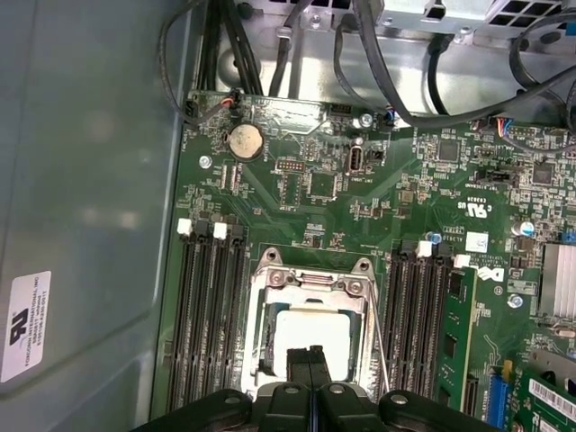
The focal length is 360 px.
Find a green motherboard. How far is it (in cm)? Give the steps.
Position in the image: (337, 186)
Opposite edges: (168, 256), (543, 259)
Apparent size = sqrt((543 - 168)^2 + (259 - 256)^2) = 375 px
Actual size: about 22.6 cm
Depth = focal length * actual size / apparent size = 360 * 22.6 / 375 = 21.7 cm
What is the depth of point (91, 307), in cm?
14.1
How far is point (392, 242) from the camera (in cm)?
21.5
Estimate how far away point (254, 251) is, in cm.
21.6
